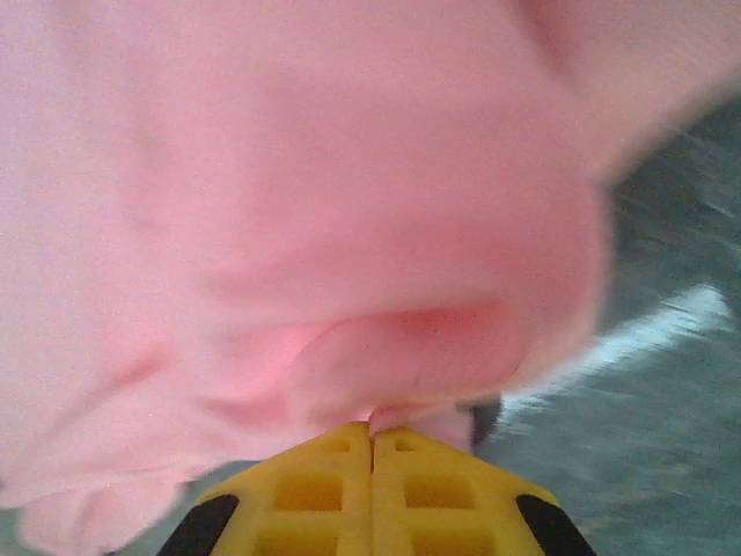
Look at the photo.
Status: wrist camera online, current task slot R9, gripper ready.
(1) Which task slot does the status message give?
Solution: The current task slot is R9.
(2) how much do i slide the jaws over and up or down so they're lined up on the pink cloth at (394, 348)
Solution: right 0.2 inches, up 0.1 inches
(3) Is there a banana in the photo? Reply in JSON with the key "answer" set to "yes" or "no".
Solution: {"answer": "no"}
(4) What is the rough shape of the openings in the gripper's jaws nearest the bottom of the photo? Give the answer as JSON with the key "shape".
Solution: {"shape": "rectangular"}
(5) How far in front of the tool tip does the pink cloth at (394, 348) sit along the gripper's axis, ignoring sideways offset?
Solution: roughly 1.3 inches
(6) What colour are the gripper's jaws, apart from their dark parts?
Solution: Yellow
